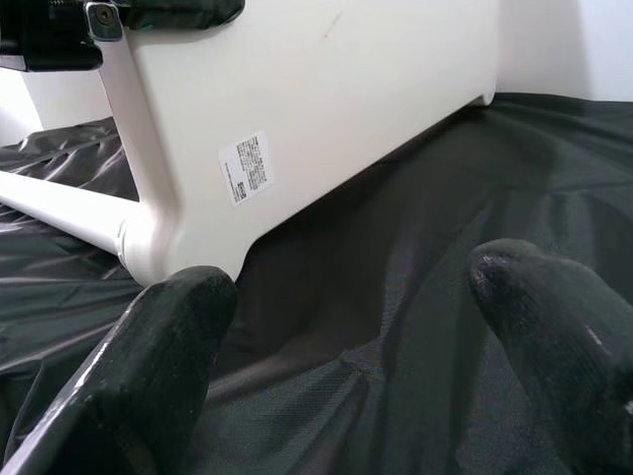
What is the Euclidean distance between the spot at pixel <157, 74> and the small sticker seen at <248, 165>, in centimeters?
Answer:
6.4 cm
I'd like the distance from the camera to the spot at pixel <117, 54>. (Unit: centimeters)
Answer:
15.7 cm
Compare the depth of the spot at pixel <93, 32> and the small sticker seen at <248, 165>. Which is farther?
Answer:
the small sticker seen at <248, 165>
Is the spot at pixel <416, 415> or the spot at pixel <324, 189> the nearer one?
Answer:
the spot at pixel <416, 415>
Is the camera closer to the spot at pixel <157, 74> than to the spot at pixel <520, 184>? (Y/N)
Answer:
Y
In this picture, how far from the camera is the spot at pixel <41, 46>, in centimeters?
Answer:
13.8 cm
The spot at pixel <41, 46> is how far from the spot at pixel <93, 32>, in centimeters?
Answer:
1.9 cm
